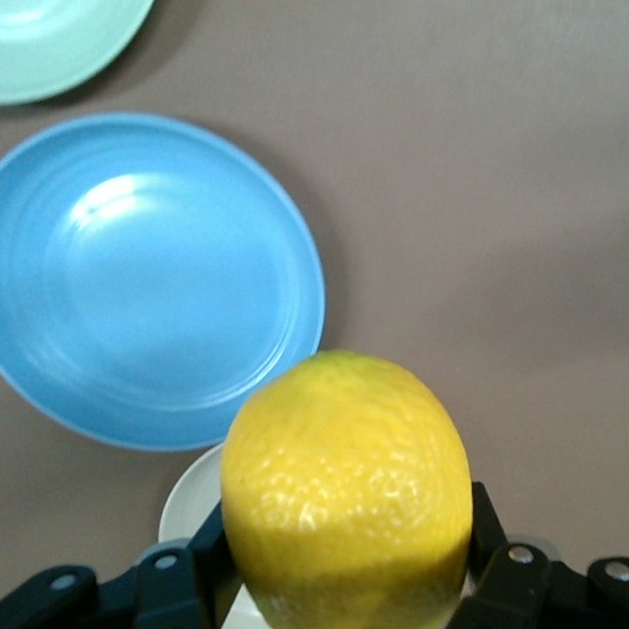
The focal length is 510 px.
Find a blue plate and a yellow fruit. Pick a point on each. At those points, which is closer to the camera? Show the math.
Blue plate: at (144, 278), depth ≈ 32.0 cm
Yellow fruit: at (346, 489), depth ≈ 11.0 cm
Depths: 11.0 < 32.0
Answer: yellow fruit
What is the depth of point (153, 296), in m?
0.324
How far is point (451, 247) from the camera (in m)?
0.319
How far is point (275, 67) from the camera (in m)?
0.284
